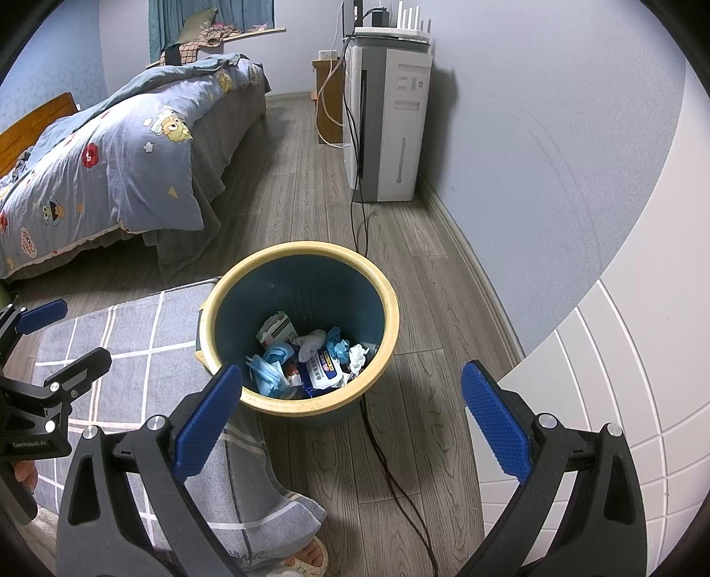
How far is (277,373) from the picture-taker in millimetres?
395

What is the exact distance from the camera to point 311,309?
0.504m

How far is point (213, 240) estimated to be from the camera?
2.723 feet

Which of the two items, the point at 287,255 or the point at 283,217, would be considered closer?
the point at 287,255

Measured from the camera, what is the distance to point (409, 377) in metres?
0.555

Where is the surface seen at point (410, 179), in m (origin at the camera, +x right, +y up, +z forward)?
(0.213, 0.403, 0.913)

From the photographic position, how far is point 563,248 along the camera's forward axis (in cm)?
36.4

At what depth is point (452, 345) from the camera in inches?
23.81

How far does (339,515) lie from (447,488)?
0.208 metres

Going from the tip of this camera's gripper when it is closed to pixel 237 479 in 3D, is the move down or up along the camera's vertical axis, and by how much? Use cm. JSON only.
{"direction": "down", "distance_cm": 17.9}

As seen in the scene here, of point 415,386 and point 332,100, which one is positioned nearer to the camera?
point 415,386

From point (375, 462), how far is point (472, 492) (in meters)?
0.210

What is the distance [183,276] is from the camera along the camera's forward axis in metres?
0.726

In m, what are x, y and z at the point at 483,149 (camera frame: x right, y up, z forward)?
(0.328, 0.351, 0.556)

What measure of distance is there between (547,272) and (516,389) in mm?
234

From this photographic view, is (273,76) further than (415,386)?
Yes

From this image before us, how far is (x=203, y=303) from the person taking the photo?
34.7cm

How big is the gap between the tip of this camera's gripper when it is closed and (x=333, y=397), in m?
0.159

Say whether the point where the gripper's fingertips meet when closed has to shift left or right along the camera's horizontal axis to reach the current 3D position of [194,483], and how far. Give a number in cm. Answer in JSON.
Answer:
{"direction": "left", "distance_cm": 18.1}

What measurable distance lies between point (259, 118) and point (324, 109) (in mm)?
957

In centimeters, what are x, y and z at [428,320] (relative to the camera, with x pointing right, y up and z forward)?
(18.8, -7.4, 64.9)

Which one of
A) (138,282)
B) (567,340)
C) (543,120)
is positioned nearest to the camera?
(567,340)

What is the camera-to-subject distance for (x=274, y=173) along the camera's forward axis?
1.133 meters

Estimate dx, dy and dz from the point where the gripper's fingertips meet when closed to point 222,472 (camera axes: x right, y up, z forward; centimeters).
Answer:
(-14.6, -16.6, 10.1)

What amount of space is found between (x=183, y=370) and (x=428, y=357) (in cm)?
48.8

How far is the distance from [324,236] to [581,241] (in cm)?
69.9

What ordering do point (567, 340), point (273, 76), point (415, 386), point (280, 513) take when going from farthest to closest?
point (273, 76)
point (415, 386)
point (280, 513)
point (567, 340)
